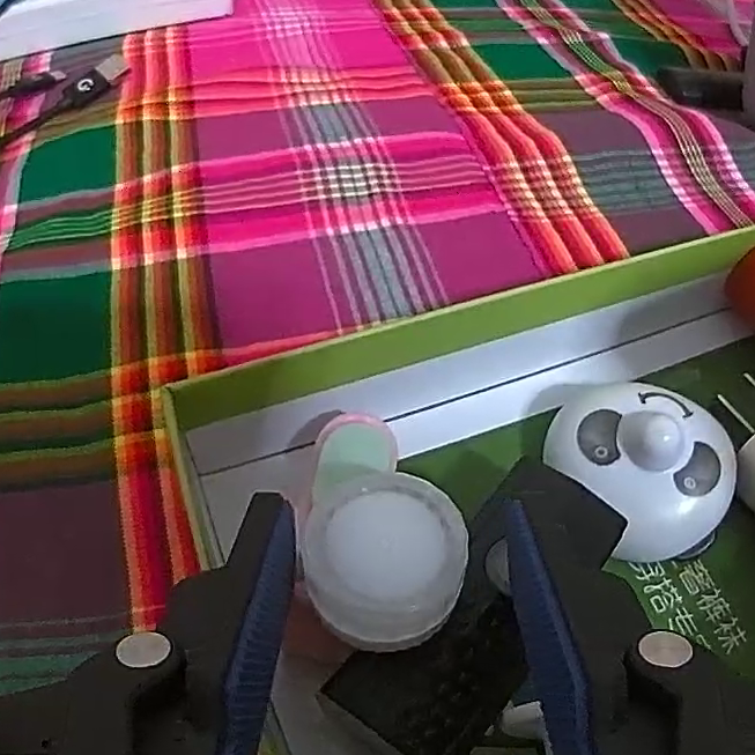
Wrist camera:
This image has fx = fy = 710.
Any idea how wide the white cap is?
Answer: 2.7 centimeters
Distance of the white cap from the lens?
Answer: 10.8 centimeters
